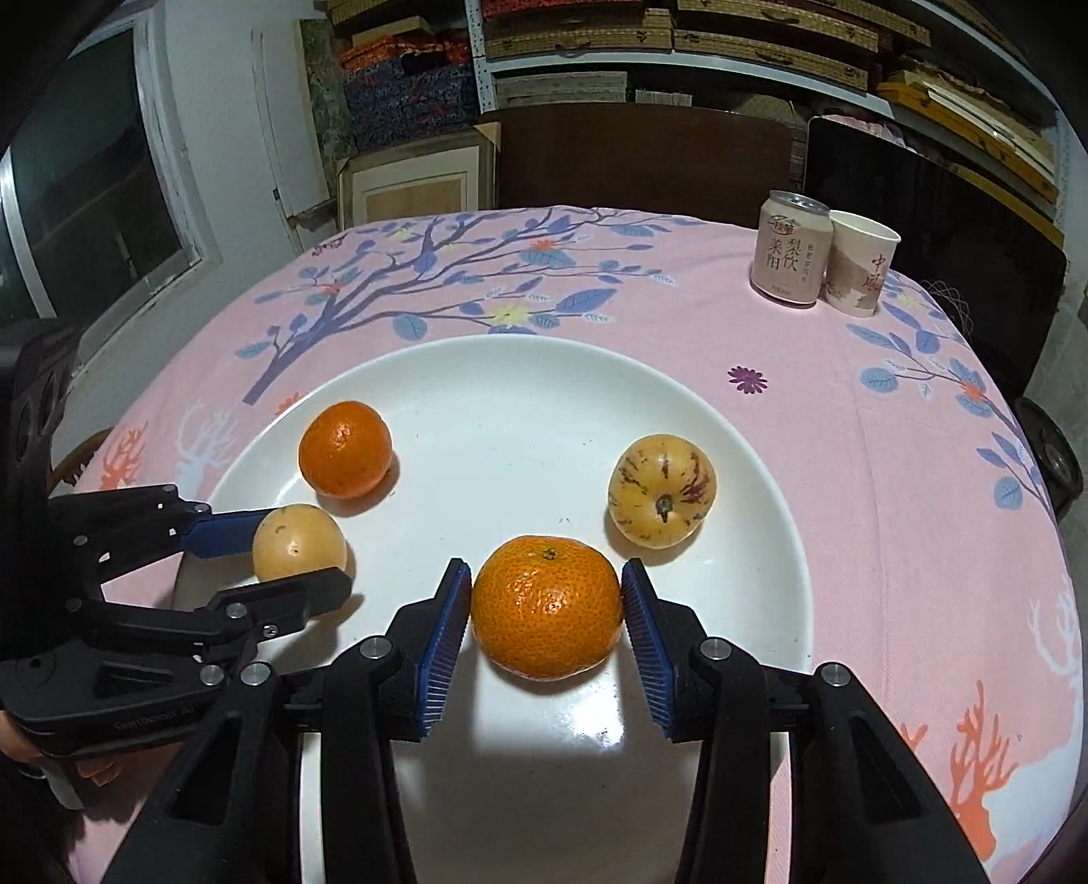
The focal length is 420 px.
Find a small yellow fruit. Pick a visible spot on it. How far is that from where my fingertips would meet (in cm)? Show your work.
Where the fingertips would meet: pixel (550, 579), depth ≈ 12.9 cm
Small yellow fruit: pixel (663, 486), depth ≈ 13.9 cm
Forward = object depth - fingertip depth = 13.9 - 12.9 = 1.0 cm
Right of the fingertips ≈ 3.8 cm
Down from the fingertips ≈ -2.9 cm
Total distance = sqrt(forward^2 + right^2 + down^2) = sqrt(1.0^2 + 3.8^2 + (-2.9)^2) = 4.9 cm
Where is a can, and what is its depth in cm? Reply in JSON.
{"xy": [795, 225], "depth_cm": 24.4}
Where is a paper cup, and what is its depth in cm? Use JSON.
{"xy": [863, 247], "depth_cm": 23.5}
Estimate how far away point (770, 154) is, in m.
0.758
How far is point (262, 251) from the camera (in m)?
1.052
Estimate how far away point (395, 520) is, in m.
0.181
